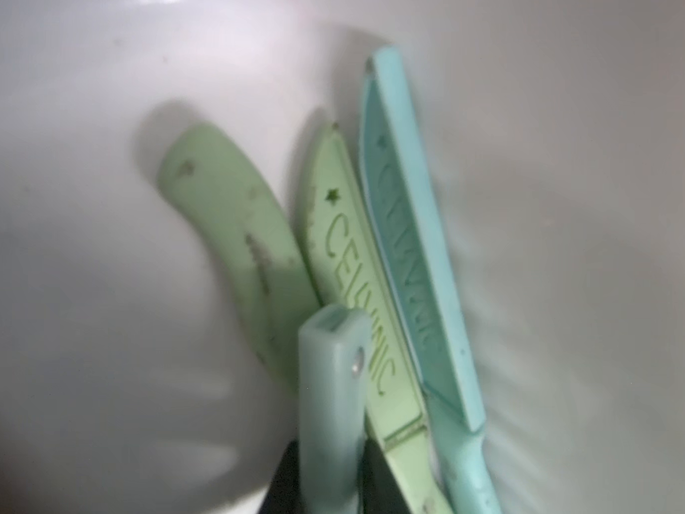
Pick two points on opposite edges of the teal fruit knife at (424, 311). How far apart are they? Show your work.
True size ≈ 1.5 cm
Edges: (401, 317), (459, 303)
Size in the image = sqrt((459 - 401)^2 + (317 - 303)^2) = 60 px
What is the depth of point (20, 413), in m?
0.068
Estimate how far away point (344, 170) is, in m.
0.074
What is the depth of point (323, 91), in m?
0.075
